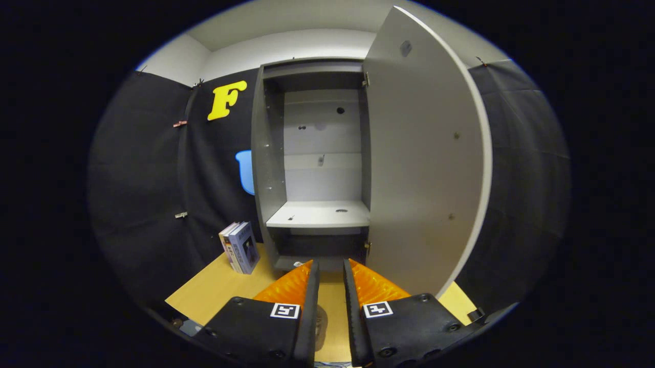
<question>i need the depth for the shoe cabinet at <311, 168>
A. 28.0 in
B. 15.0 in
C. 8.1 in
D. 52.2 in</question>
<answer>A</answer>
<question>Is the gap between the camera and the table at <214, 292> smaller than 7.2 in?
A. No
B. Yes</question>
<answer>A</answer>
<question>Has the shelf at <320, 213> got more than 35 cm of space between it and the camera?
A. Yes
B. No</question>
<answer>A</answer>
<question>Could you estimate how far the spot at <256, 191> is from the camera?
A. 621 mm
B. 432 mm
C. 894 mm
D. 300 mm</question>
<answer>B</answer>
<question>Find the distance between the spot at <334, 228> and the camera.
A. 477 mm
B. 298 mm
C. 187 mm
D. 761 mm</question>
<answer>D</answer>
